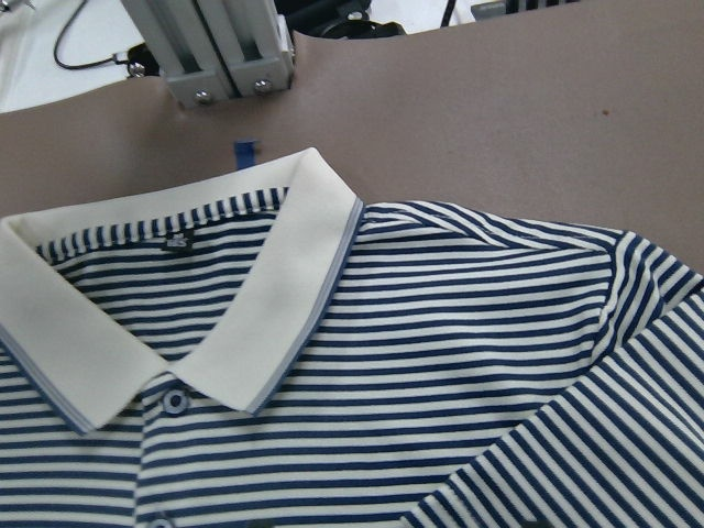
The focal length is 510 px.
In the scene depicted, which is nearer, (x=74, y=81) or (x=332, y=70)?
(x=332, y=70)

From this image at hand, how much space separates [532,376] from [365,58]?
193 mm

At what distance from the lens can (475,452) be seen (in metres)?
0.20

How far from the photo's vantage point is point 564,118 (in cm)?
25.9

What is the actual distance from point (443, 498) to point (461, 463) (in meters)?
0.02

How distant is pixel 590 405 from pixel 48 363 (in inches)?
8.91

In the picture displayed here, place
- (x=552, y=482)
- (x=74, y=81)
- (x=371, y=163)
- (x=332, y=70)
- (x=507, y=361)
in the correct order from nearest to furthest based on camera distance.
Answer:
(x=552, y=482), (x=507, y=361), (x=371, y=163), (x=332, y=70), (x=74, y=81)

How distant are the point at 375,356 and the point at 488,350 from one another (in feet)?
0.15

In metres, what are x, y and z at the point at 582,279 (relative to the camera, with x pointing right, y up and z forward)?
(0.098, -0.008, 0.217)

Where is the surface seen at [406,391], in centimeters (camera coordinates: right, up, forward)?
(2.2, -5.3, 21.1)

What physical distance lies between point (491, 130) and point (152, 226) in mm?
177

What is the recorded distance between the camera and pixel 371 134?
10.55 inches

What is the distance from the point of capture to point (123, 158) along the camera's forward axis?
11.02 inches

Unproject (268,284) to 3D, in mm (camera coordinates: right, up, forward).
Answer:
(-38, -10, 230)

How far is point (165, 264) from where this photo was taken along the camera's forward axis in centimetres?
24.4

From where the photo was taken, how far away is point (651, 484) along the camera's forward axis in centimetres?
17.8

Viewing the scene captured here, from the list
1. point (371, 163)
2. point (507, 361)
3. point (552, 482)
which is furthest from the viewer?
point (371, 163)

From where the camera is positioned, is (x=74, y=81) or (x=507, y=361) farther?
(x=74, y=81)

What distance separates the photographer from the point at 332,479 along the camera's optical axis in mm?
199

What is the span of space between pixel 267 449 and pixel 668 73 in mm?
270

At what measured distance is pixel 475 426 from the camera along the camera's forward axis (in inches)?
7.99

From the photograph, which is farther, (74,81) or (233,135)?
(74,81)

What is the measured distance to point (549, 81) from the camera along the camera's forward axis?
269 millimetres
